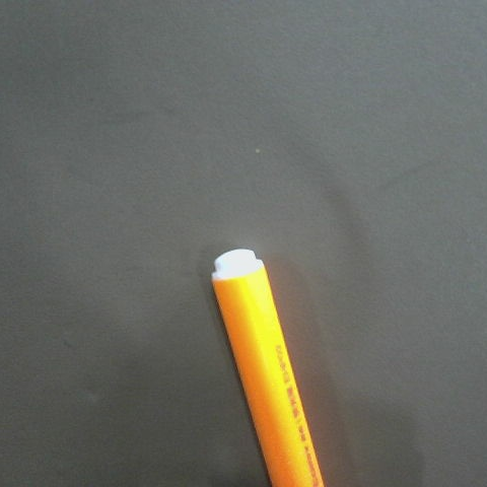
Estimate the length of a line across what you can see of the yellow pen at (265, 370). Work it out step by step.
True size ~ 1.5 cm
Edges: (240, 378), (290, 364)
Size in the image = sqrt((290 - 240)**2 + (378 - 364)**2) = 52 px
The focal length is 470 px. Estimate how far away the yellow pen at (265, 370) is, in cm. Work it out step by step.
Distance from the camera = focal length * true size / size in the image = 470 * 1.5 / 52 = 13.6 cm
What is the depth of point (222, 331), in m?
0.148
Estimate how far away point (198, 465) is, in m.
0.152
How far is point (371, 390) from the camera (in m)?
0.150
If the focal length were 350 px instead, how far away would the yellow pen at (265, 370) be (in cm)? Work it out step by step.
Distance from the camera = focal length * true size / size in the image = 350 * 1.5 / 52 = 10.1 cm
